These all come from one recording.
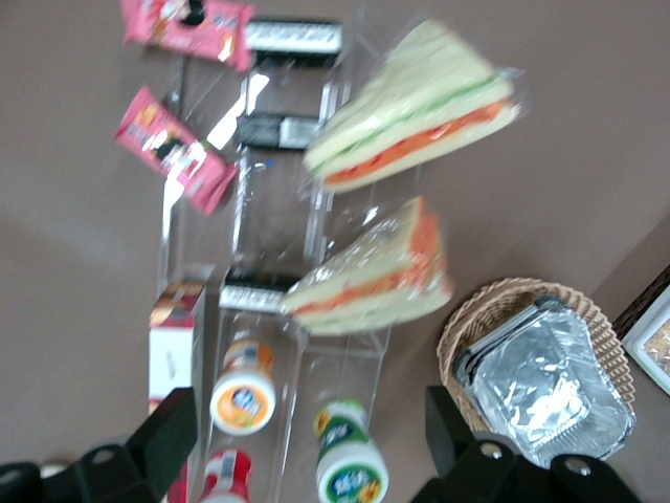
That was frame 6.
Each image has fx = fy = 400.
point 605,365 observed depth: 0.54 m
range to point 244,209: 0.48 m
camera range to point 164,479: 0.11 m
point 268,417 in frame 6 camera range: 0.35 m
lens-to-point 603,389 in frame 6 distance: 0.51 m
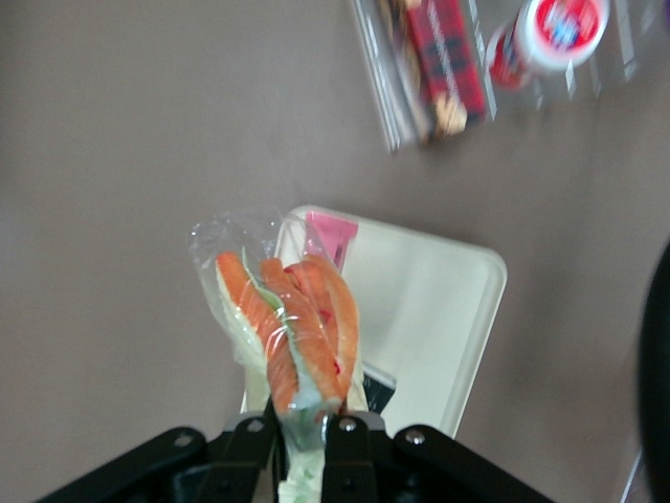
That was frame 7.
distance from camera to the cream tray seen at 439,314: 0.48 m
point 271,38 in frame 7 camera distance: 0.43 m
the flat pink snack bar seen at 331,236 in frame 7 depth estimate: 0.43 m
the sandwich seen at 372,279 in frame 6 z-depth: 0.27 m
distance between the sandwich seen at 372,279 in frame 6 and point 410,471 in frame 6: 0.45 m
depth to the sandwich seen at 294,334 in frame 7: 0.13 m
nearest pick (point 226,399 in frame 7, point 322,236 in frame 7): Point 322,236 in frame 7
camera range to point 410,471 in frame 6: 0.59 m
